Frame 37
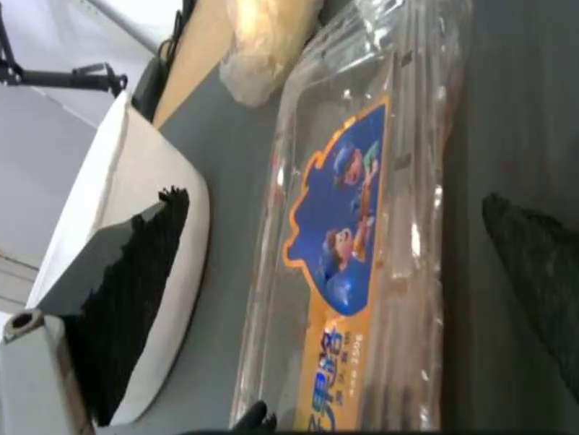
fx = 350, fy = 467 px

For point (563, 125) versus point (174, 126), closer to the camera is point (563, 125).
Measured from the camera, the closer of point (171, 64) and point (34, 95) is point (171, 64).
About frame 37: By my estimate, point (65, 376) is 70 millimeters from the camera.
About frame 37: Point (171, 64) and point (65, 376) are 717 millimeters apart.
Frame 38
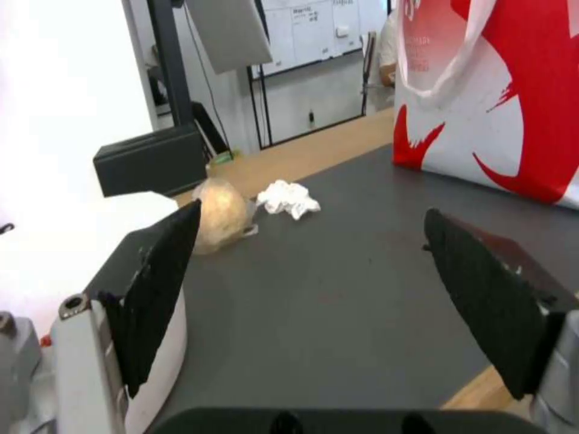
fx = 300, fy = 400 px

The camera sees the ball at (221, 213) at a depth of 393 millimeters.
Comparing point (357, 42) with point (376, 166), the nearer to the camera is point (376, 166).
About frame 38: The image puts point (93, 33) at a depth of 600 millimeters.
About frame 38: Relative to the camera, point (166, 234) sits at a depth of 98 millimeters.
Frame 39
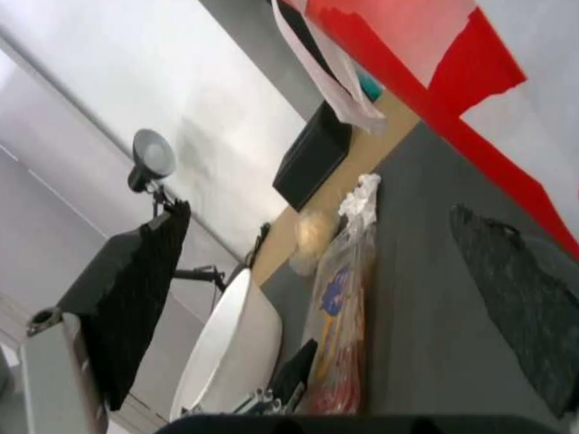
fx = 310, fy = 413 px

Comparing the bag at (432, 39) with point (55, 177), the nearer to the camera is the bag at (432, 39).
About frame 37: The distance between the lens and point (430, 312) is 117 millimeters.
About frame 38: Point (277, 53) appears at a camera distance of 3197 millimeters.
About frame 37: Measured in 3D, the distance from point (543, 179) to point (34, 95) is 1309 millimeters.
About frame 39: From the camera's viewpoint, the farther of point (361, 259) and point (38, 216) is point (38, 216).
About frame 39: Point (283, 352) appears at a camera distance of 529 millimeters.
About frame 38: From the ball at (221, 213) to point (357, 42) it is 3801 millimeters.
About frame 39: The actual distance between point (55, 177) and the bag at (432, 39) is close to 1494 millimeters.
